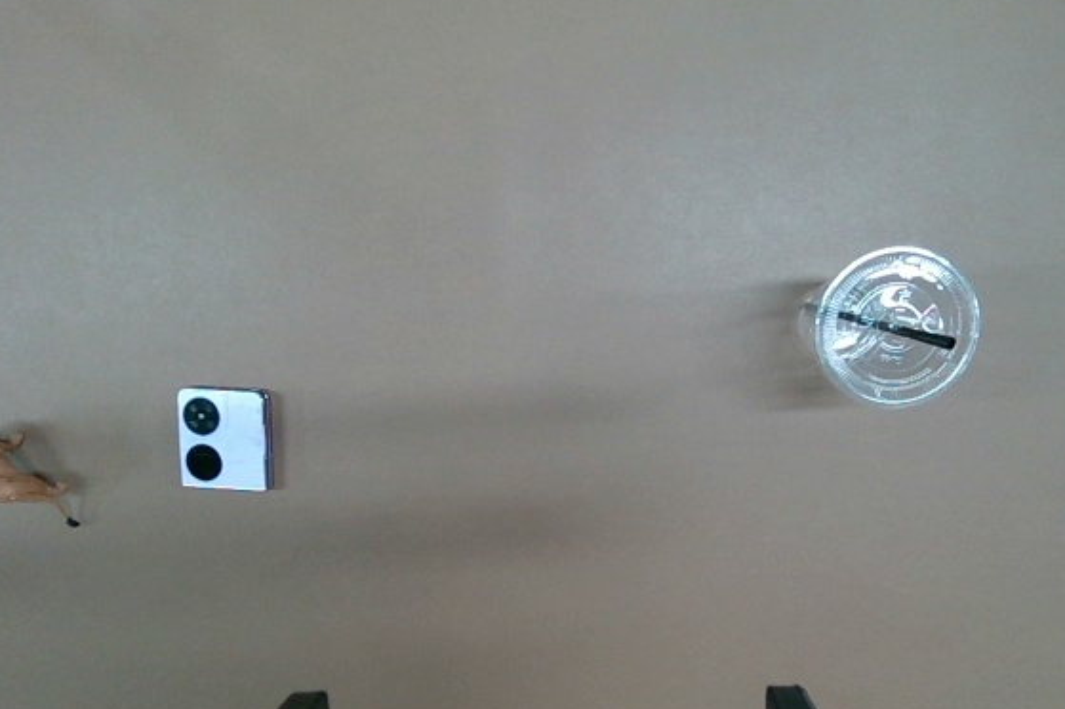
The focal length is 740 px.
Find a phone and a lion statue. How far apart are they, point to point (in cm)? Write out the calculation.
Phone: at (225, 439), depth: about 61.4 cm
Lion statue: at (0, 477), depth: about 61.4 cm
Difference across the image: about 19.3 cm
Depth difference = 61.4 - 61.4 = 0.0 cm
Distance = sqrt(difference across the image^2 + depth difference^2) = sqrt(19.3^2 + 0.0^2) = 19.3 cm
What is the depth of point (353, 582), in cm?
65.1
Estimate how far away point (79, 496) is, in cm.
65.3
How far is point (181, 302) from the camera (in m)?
0.616
